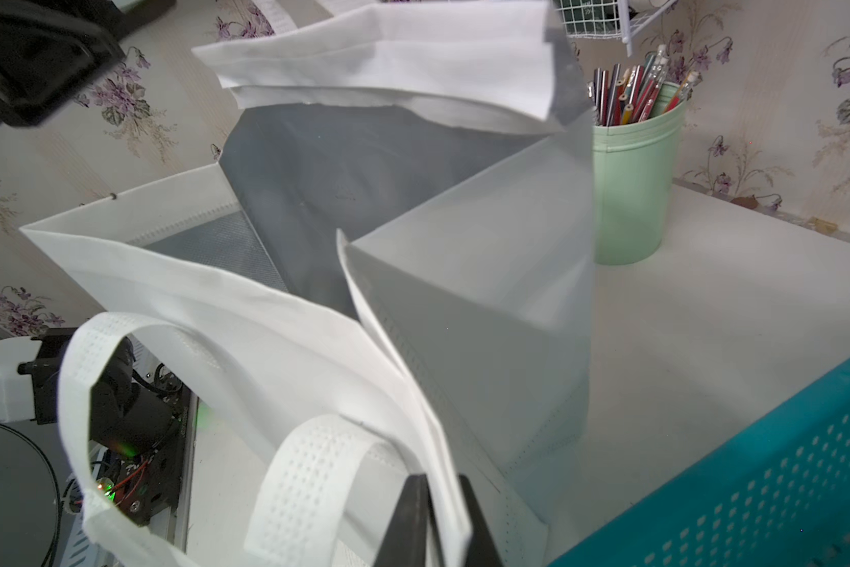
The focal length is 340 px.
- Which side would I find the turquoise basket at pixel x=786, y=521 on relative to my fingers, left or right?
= right
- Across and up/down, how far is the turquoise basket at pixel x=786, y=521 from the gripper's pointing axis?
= 7.5 in right and 3.8 in down
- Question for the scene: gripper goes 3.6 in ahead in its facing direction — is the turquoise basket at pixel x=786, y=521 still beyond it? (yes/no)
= no
